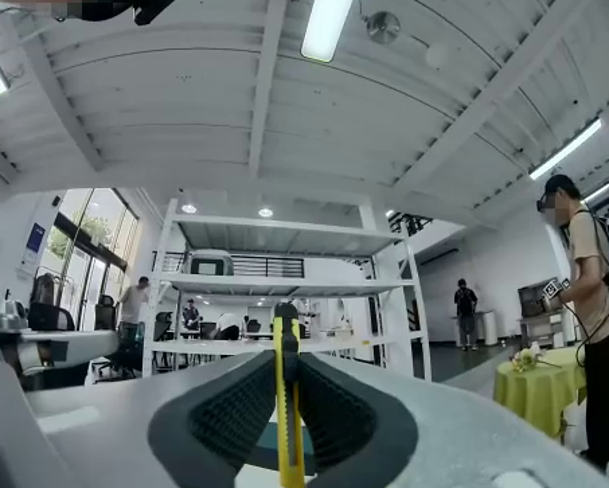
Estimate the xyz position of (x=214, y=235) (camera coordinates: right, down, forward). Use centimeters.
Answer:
(-71.2, -6.8, 151.2)

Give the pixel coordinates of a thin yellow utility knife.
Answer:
(288, 422)

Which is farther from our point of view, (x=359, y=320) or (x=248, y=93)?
(x=359, y=320)

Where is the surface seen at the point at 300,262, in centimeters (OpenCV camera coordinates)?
(-14.2, 67.5, 724.4)

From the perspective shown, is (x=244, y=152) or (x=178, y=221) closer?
(x=178, y=221)

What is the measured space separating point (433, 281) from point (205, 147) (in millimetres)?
5455

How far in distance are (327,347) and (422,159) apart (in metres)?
2.238

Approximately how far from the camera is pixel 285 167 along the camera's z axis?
2.215 meters

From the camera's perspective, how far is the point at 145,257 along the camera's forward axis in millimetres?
5272

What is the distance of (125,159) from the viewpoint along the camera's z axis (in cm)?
167.9

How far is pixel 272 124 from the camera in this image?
1701mm

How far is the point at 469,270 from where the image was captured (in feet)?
12.454

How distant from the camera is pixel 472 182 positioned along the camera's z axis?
2.472 metres

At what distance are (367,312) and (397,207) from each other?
6.807ft

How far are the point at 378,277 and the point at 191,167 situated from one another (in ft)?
7.604

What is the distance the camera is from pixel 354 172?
7.766 ft

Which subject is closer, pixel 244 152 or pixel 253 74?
pixel 253 74

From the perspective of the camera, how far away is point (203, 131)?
1632 mm
